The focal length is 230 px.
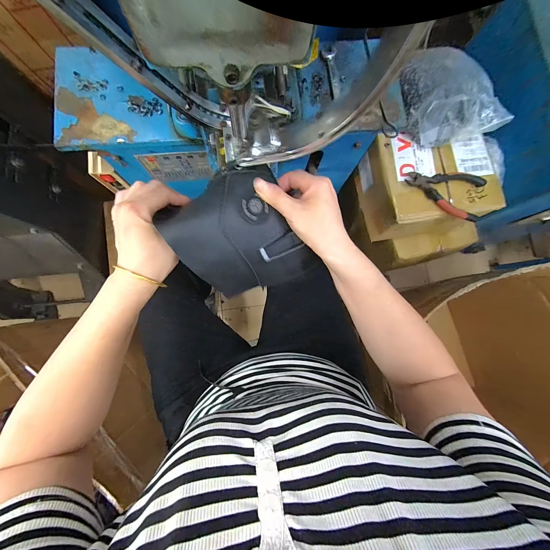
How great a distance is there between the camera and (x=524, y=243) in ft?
3.349

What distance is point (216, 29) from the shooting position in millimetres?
109

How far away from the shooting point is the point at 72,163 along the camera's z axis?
624 mm

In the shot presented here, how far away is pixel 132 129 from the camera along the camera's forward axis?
15.04 inches

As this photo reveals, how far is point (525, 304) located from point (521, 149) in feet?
2.207

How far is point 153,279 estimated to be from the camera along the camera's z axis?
9.92 inches

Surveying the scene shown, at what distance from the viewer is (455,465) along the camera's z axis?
0.568ft

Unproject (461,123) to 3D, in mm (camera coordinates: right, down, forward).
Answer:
(338, -274, 424)

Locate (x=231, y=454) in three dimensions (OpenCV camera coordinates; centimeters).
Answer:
(-3.5, 14.2, 18.6)

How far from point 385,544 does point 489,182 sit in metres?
0.590

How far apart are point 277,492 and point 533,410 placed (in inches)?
52.08

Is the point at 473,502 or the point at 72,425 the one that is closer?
the point at 473,502

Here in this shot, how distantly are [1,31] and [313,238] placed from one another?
74.1 cm

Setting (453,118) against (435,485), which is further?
(453,118)

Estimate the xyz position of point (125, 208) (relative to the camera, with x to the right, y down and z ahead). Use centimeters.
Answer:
(-14.5, -6.5, 22.7)

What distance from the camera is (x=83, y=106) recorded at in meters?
0.377

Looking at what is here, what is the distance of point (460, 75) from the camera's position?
41.9cm

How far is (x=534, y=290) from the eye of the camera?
83.7cm

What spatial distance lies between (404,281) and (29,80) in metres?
1.456

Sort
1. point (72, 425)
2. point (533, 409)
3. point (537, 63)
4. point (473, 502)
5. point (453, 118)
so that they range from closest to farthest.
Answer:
point (473, 502) < point (72, 425) < point (453, 118) < point (537, 63) < point (533, 409)

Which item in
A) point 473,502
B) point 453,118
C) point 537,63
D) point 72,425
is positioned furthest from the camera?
point 537,63

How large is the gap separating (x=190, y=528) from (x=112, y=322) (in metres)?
0.183

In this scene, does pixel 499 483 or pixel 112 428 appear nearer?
pixel 499 483
